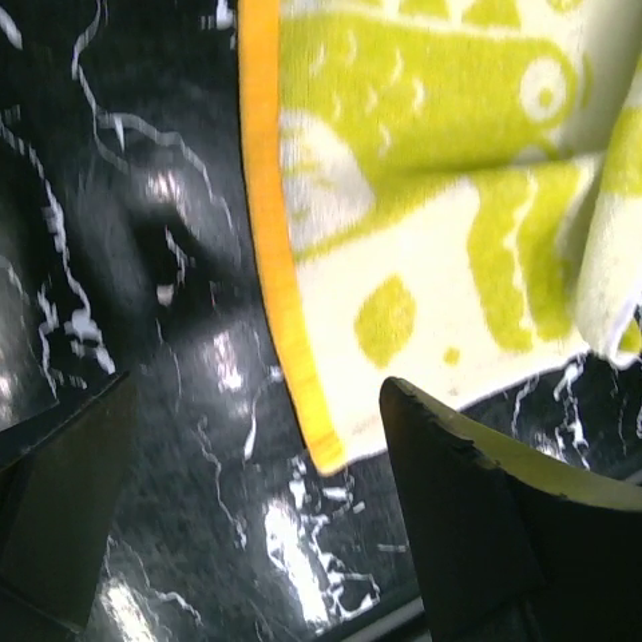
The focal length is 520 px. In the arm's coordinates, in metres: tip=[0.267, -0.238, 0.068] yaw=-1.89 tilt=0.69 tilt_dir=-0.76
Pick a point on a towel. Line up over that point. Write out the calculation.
Towel: pixel (468, 193)
Where the gripper would land: (208, 340)
Offset right in the picture ~ 0.100 m
Offset up in the picture ~ 0.057 m
Picture right, in the arm's axes = (cos(yaw), sin(yaw)) = (cos(-1.89), sin(-1.89)) = (-0.314, -0.949)
Picture up, in the arm's axes = (-sin(yaw), cos(yaw)) = (0.949, -0.314)
Move = offset right * picture right + offset up * picture up = 0.100 * (-0.314, -0.949) + 0.057 * (0.949, -0.314) = (0.023, -0.113) m
New position = tip + move = (0.267, -0.238) + (0.023, -0.113) = (0.290, -0.351) m
Distance to move = sqrt(0.023**2 + (-0.113)**2) = 0.115 m
Already lined up (within 0.02 m)? 0.115 >= 0.02, so no
